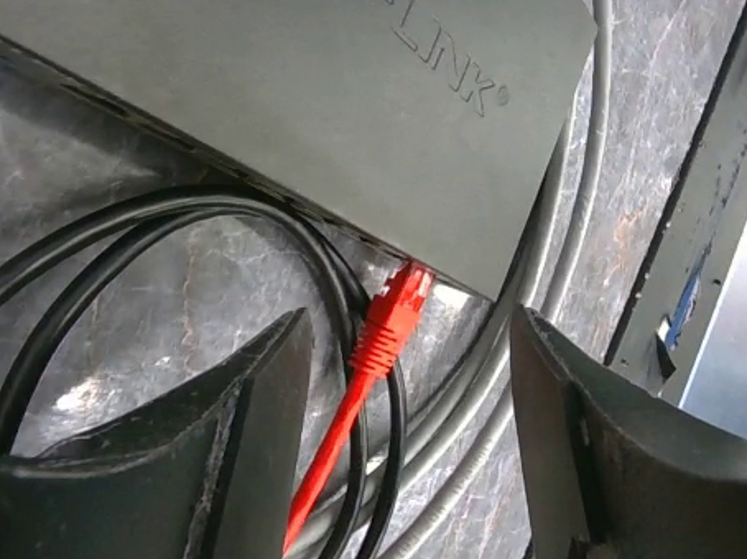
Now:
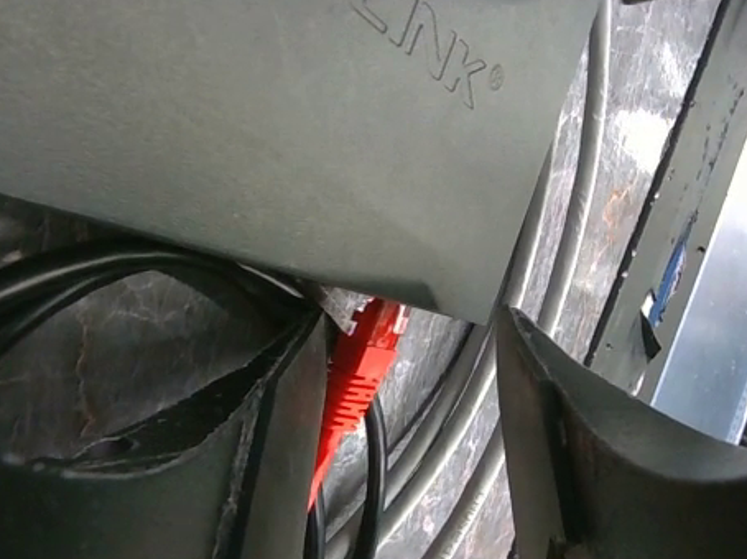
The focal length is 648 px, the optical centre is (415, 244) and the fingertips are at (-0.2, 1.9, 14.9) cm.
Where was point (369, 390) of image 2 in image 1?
[396, 344]
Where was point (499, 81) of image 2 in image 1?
[505, 98]
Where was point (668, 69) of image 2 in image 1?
[675, 110]
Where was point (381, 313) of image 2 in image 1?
[408, 279]
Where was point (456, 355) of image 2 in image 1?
[476, 339]
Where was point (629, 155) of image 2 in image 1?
[638, 184]
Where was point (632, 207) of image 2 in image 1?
[643, 233]
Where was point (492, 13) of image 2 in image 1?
[500, 45]
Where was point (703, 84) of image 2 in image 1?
[711, 127]
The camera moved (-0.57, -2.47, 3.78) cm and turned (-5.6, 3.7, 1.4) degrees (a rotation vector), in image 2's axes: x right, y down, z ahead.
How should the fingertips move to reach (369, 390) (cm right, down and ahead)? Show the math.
Match in image 1: (396, 344)
Lens distortion: small
Corrected for the turn = (396, 344) rotated by (5.6, -3.7, -1.4) degrees = (356, 281)
Shift in y = 281 - 390 = -109 px
Pixels from centre = 281 - 244 = 37 px
Depth = (focal length × move down - pixels from centre × move ahead) / shift = (648 × (-2.47) - 37 × 3.78) / (-109) = (-1600.56 - 139.86) / (-109) = -1740.42 / (-109) = 16.0 cm
Right of the camera = (x - centre x) × depth / focal length = (369 - 415) × 16.0 / 648 = -1.1 cm
Down from the camera = (y - centre y) × depth / focal length = (390 - 244) × 16.0 / 648 = 3.6 cm
From the fingertips = (right, down, depth) - fingertips = (-1.1, 3.6, 16.0) - (-0.2, 1.9, 14.9) = (-0.9, 1.7, 1.1) cm
Is that point where the fingertips would close? no
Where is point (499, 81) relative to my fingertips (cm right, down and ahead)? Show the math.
Match in image 1: (505, 98)
Lens distortion: small
Corrected for the turn = (505, 98) rotated by (5.6, -3.7, -1.4) degrees = (460, 29)
Shift in y = 29 - 81 = -52 px
Pixels from centre = 29 - 244 = -215 px
Depth = (focal length × move down - pixels from centre × move ahead) / shift = (648 × (-2.47) - (-215) × 3.78) / (-52) = (-1600.56 - (-812.7)) / (-52) = -787.86 / (-52) = 15.2 cm
Right of the camera = (x - centre x) × depth / focal length = (499 - 415) × 15.2 / 648 = 2.0 cm
Down from the camera = (y - centre y) × depth / focal length = (81 - 244) × 15.2 / 648 = -3.8 cm
From the fingertips = (right, down, depth) - fingertips = (2.0, -3.8, 15.2) - (-0.2, 1.9, 14.9) = (2.2, -5.7, 0.3) cm
Is that point where the fingertips would close? no
